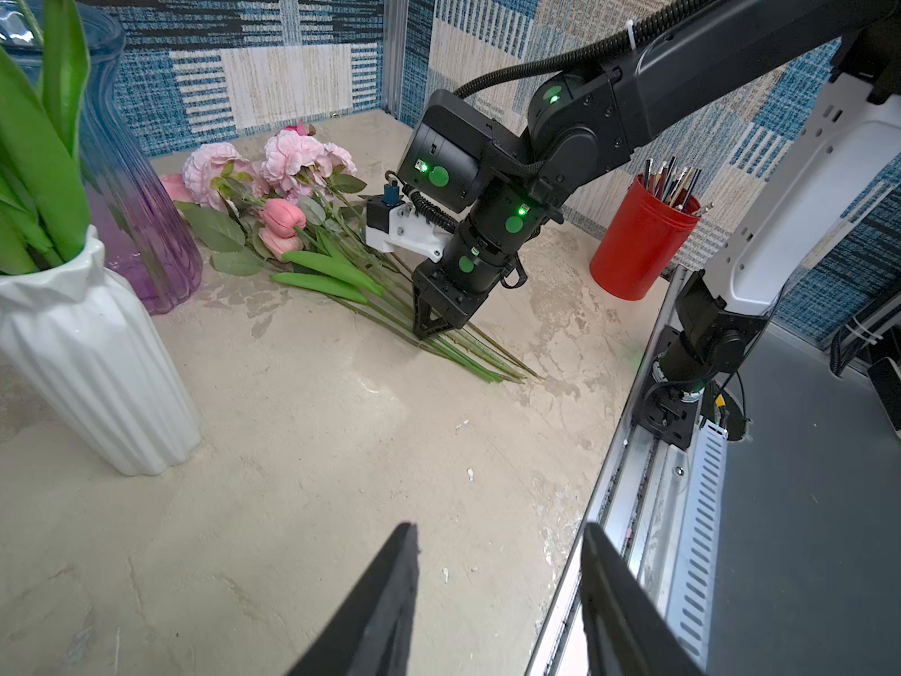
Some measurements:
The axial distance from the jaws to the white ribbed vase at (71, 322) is 110 millimeters.
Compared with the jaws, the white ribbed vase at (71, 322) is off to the left.
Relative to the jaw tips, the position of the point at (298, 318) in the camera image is higher.
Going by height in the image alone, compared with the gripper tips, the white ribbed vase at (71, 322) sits higher.
